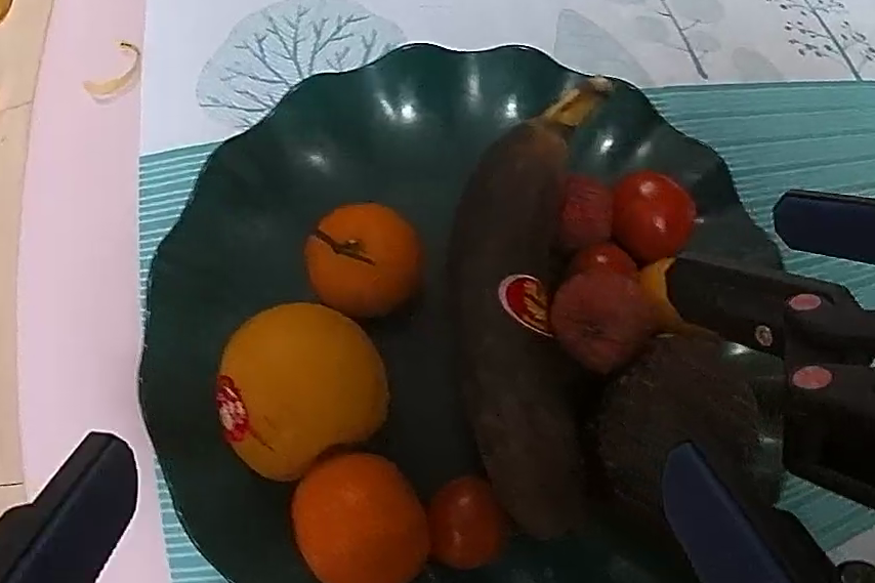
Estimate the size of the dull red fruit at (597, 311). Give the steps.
Real size ≈ 3.2 cm
Endpoints: (576, 276), (628, 362)
Size in the image = √((628 - 576)² + (362 - 276)²) = 100 px
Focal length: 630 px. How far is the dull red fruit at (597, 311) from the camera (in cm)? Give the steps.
Depth = focal length · real size / size in the image = 630 · 3.2 / 100 = 20.2 cm
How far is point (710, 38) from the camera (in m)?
0.30
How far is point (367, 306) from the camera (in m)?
0.21
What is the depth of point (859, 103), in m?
0.29
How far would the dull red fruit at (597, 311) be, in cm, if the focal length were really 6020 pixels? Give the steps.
Depth = focal length · real size / size in the image = 6020 · 3.2 / 100 = 192.6 cm
